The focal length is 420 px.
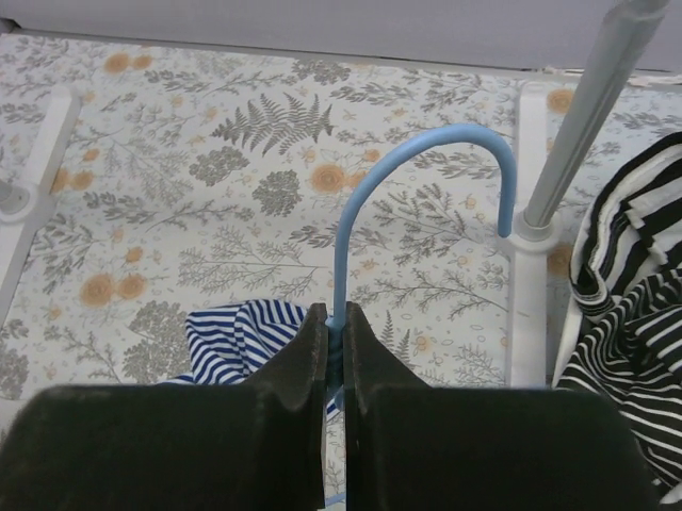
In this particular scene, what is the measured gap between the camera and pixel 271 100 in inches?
21.30

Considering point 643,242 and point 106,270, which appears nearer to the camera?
point 643,242

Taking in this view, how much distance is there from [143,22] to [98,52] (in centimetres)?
8.3

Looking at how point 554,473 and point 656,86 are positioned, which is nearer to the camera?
point 554,473

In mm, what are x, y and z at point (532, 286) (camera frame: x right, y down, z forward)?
(178, 25, 388)

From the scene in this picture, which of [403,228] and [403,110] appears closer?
[403,228]

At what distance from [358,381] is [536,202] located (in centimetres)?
33.0

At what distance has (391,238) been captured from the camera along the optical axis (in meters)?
0.45

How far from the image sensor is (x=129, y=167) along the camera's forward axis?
1.728ft

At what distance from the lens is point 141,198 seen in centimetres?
50.6

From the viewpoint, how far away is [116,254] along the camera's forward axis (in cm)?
48.0

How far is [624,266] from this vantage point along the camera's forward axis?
1.098 ft

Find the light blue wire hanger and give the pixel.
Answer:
(448,130)

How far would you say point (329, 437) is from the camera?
9.4cm

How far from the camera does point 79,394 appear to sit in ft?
0.11

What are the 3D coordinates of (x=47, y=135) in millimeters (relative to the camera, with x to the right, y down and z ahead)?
(-386, -164, 543)

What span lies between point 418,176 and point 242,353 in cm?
26.8

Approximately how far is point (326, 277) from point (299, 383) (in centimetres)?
36.0
